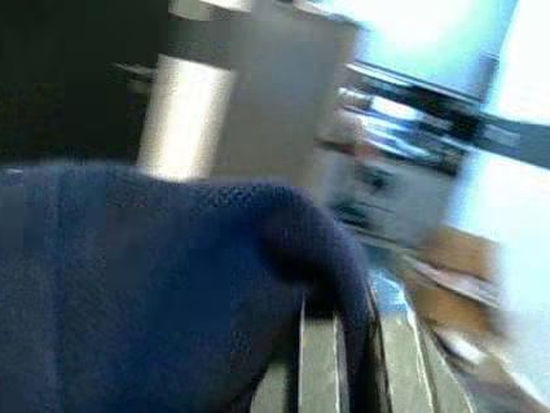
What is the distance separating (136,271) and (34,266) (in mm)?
18

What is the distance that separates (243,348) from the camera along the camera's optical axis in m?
0.080

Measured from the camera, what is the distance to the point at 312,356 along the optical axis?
7.1cm

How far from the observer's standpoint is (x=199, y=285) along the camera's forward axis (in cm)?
8.4

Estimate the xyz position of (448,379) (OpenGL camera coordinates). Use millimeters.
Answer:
(23, -24, -70)

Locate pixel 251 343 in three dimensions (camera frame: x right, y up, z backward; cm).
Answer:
(-0.4, -2.1, -8.0)

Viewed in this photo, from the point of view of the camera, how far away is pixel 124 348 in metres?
0.081

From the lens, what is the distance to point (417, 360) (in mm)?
71

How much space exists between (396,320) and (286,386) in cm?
2.0

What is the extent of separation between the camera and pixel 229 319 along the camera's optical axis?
3.19 inches

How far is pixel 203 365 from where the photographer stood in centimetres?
7.9

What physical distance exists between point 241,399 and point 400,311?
0.027 metres

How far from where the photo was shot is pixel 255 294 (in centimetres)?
8.2

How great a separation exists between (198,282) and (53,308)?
23 millimetres

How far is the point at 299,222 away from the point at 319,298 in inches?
0.47

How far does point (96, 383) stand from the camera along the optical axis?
0.080 m

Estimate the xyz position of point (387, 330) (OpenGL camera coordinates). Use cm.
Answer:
(1.6, -1.8, -7.5)

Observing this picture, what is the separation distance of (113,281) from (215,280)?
1.6 centimetres
